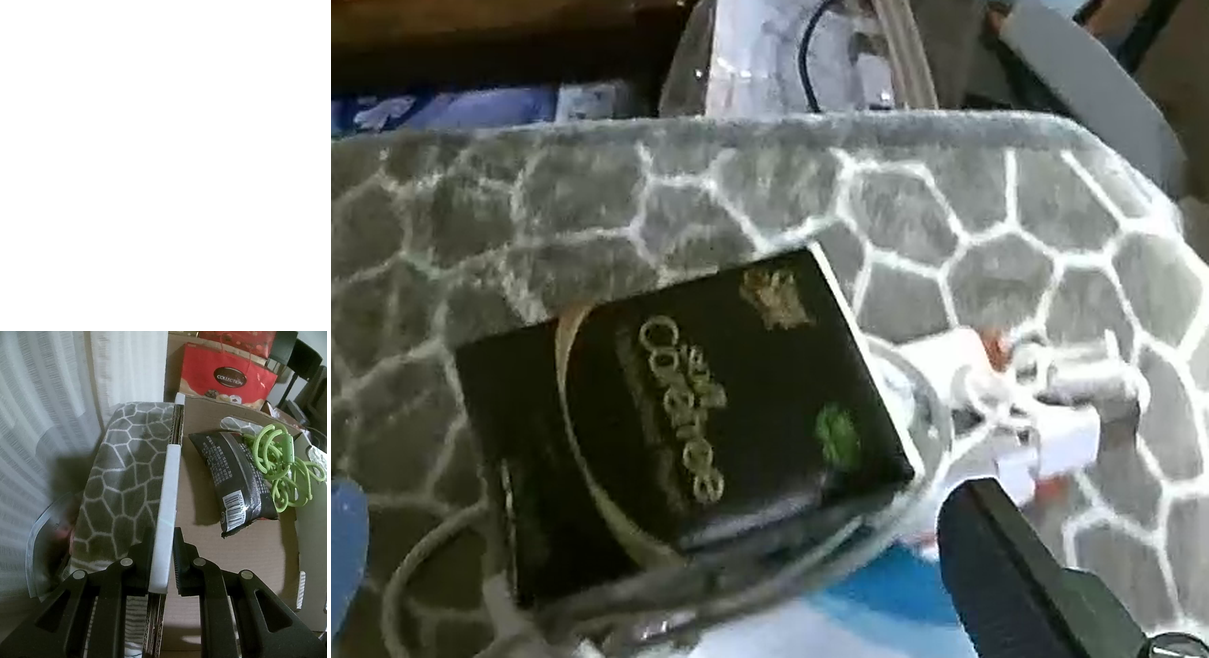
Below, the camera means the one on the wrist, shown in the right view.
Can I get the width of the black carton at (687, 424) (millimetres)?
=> approx. 69 millimetres
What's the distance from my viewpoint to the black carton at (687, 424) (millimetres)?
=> approx. 139 millimetres
